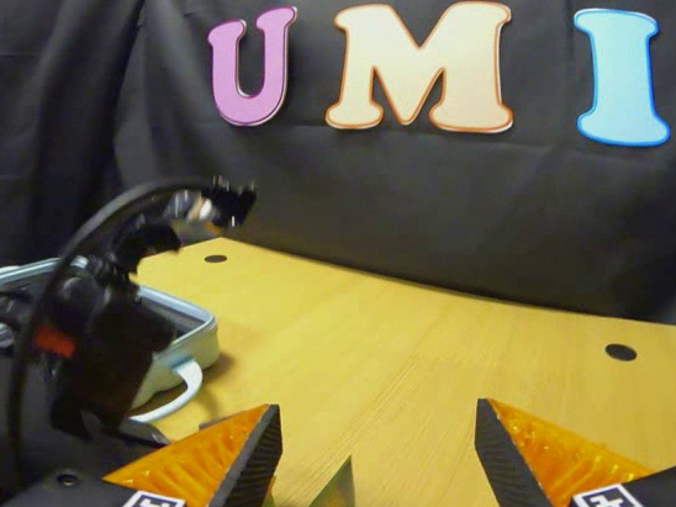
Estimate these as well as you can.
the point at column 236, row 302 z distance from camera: 70 cm.
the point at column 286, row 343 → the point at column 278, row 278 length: 26 cm.
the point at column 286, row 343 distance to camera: 58 cm.
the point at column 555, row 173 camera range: 62 cm.
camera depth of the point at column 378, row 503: 30 cm.
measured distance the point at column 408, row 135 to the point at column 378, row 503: 68 cm.
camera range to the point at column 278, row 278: 81 cm.
